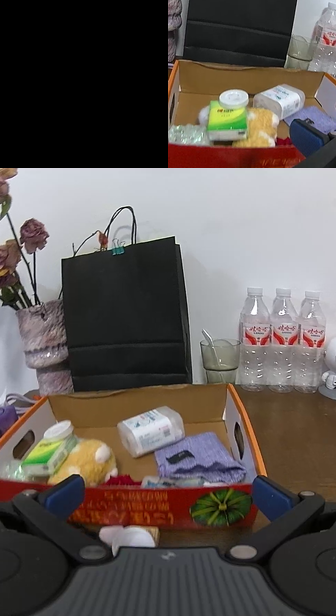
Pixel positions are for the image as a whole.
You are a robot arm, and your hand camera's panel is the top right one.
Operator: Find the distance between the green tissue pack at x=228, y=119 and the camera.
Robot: 26.2 cm
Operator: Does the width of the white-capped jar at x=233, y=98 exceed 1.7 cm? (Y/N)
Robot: Y
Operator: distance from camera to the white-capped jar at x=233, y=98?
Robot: 29.1 cm
